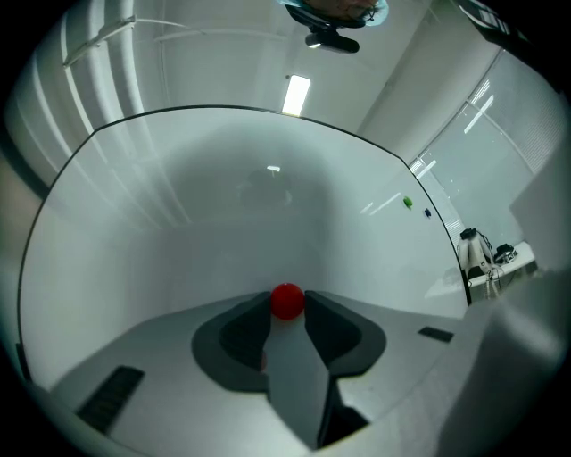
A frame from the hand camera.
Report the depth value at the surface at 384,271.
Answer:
Approximately 5.9 inches
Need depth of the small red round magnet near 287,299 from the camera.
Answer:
Approximately 3.9 inches
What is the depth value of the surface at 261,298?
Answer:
Approximately 3.5 inches
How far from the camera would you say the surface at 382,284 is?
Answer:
Approximately 5.5 inches
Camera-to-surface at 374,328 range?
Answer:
Approximately 1.9 inches
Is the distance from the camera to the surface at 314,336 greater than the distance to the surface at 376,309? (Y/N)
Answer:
N
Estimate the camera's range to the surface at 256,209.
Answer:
Approximately 5.6 inches
